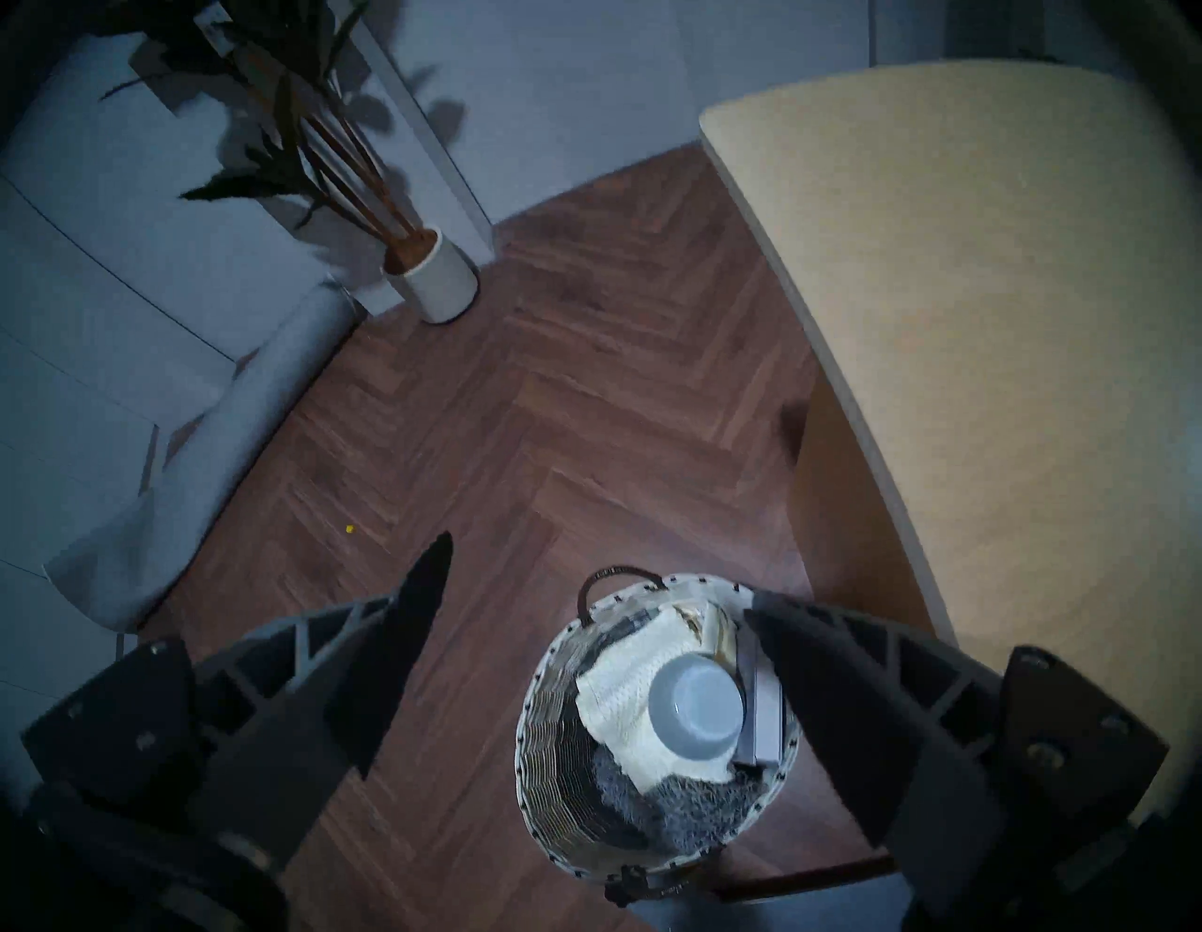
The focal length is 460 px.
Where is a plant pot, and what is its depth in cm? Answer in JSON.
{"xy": [440, 286], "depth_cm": 130.4}
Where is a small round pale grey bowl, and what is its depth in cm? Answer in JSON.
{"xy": [695, 700], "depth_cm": 53.6}
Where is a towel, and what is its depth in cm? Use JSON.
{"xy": [611, 700], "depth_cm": 55.9}
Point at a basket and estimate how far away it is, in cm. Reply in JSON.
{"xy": [565, 810], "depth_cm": 57.7}
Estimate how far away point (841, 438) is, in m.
0.44
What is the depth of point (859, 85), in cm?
25.2
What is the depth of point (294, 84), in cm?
84.9
